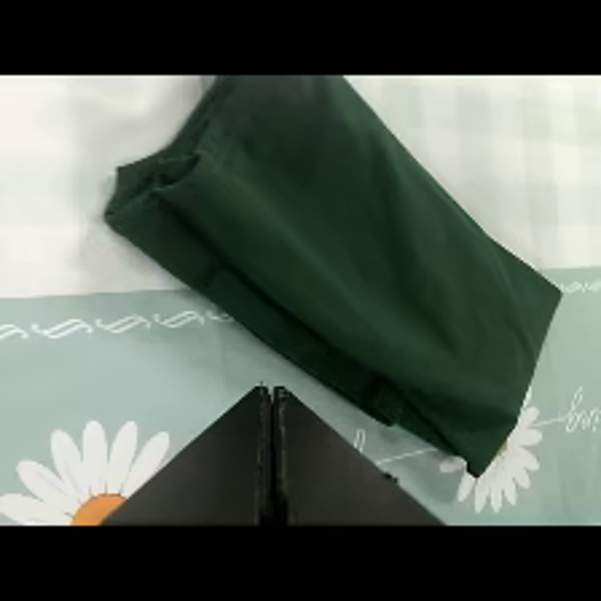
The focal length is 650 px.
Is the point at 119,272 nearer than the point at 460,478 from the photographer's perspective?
Yes

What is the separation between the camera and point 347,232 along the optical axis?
0.434m

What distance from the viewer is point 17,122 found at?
1.137ft

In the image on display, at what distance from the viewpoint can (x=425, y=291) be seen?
1.509ft

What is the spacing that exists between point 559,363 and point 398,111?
0.854 ft

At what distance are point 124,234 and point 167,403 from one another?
0.332 ft

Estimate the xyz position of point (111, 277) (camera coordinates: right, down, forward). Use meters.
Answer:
(-0.096, -0.019, 0.367)

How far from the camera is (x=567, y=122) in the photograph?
1.934 ft

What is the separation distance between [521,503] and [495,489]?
0.033 m

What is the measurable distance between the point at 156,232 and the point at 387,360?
0.562ft

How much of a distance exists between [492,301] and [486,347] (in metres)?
0.036

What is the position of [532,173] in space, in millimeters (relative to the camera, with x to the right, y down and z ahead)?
(220, -120, 561)

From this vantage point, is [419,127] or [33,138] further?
[419,127]

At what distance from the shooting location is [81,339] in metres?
0.355

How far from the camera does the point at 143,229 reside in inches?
14.70

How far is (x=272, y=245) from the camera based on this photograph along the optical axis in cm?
38.1

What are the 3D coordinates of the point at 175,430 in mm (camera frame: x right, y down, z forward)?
(-61, 70, 378)

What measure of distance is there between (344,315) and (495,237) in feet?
0.635

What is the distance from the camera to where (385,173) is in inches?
17.55

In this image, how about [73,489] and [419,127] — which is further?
[419,127]

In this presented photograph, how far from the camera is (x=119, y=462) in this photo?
360mm
